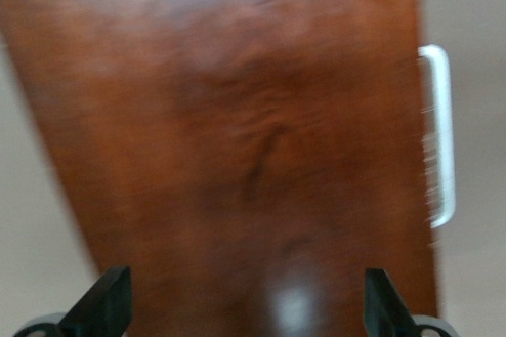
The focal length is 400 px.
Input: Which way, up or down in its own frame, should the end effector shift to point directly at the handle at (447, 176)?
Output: Down.
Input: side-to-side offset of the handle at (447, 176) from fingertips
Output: Right by 23.6 cm.
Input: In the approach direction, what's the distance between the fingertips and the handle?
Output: Roughly 34.9 cm.
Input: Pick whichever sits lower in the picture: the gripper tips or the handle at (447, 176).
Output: The gripper tips.
